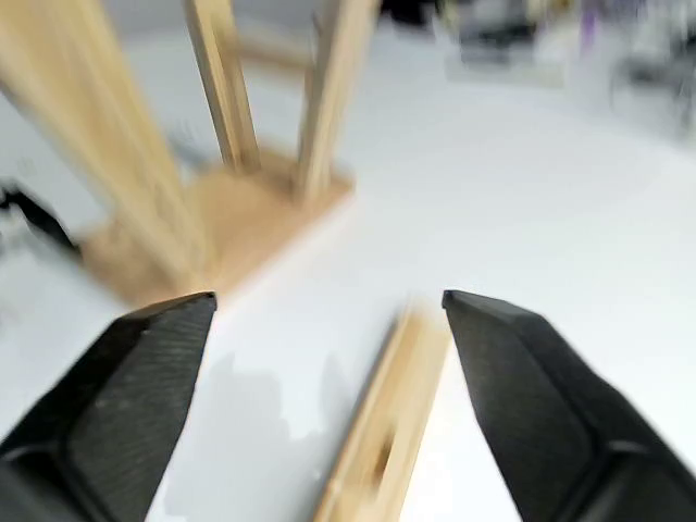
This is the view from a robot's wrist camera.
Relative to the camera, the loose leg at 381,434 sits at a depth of 18.5 centimetres.
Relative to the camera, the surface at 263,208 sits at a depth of 30.5 centimetres.
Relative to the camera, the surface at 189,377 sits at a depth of 8.6 centimetres.
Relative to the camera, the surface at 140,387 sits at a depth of 6.5 centimetres.
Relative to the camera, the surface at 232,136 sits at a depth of 30.3 centimetres.
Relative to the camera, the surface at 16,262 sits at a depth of 27.8 centimetres.
